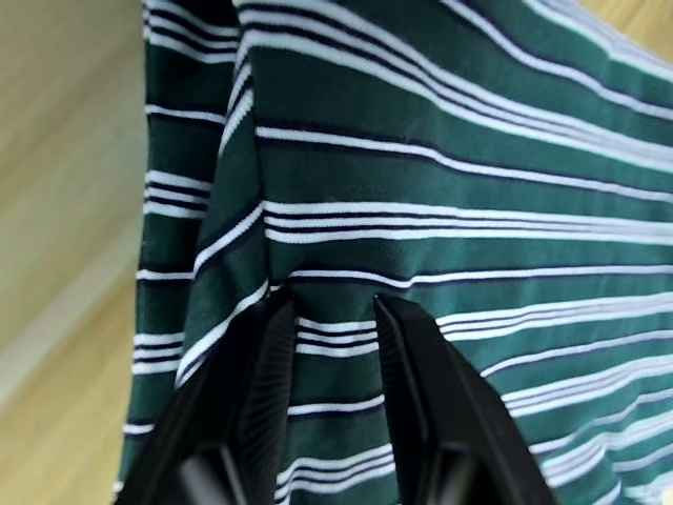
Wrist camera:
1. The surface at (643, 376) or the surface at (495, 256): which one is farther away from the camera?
Of the surface at (643, 376) and the surface at (495, 256), the camera is farther from the surface at (643, 376).
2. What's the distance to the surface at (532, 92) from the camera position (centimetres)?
The distance between the lens and the surface at (532, 92) is 12.3 centimetres.
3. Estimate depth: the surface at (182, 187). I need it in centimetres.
From the viewpoint of this photo, the surface at (182, 187) is 8.7 centimetres away.
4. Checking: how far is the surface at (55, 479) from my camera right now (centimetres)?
The scene depth at the surface at (55, 479) is 9.8 centimetres.
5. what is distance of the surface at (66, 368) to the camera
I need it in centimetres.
The distance from the camera to the surface at (66, 368) is 9.7 centimetres.
